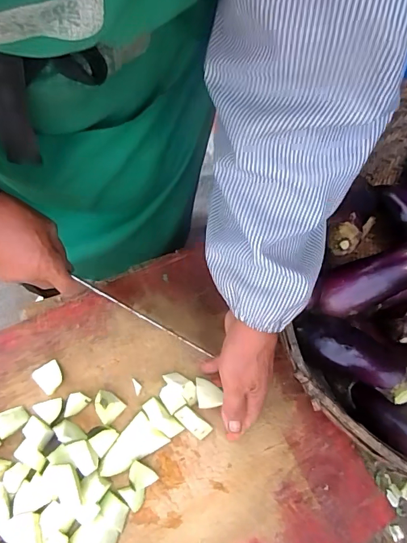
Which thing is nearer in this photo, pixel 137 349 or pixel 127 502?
pixel 127 502

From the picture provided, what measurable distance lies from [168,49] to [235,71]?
0.116 meters

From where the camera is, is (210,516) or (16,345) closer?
(210,516)

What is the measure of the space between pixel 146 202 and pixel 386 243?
330 millimetres

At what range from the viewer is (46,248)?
0.409 m

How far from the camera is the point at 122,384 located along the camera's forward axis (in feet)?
1.563

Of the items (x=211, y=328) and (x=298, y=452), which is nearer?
(x=298, y=452)

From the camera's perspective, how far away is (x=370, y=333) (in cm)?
53.7

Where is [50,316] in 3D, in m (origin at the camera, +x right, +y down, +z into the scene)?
(-0.188, 0.058, 0.509)

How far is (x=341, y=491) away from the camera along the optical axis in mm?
466

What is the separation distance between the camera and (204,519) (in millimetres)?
430

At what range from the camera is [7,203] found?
1.304 feet

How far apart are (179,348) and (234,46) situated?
0.320 meters

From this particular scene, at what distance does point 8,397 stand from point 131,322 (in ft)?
0.538

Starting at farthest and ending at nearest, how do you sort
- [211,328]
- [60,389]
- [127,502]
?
[211,328], [60,389], [127,502]

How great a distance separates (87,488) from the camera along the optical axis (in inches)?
15.56

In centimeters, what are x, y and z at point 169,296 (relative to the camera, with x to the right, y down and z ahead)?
(-4.5, 3.4, 54.1)

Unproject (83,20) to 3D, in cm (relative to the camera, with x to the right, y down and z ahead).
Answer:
(-6.8, -13.8, 25.1)

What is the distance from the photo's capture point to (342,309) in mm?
511

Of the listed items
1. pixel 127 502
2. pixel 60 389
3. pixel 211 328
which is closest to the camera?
pixel 127 502

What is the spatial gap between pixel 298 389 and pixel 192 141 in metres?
0.324

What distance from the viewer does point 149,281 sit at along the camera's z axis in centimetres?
55.2

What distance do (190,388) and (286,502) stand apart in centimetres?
16.4
